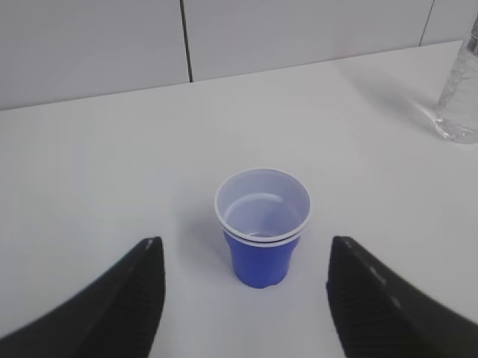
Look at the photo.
Check whether the end effector's approach axis comes within 4.4 centimetres of the cup located at (x=261, y=224).
A: No
B: Yes
A: No
The cup located at (x=261, y=224) — how far ahead of the fingertips along the approach axis?
A: 16.6 centimetres
B: 29.1 centimetres
A: 16.6 centimetres
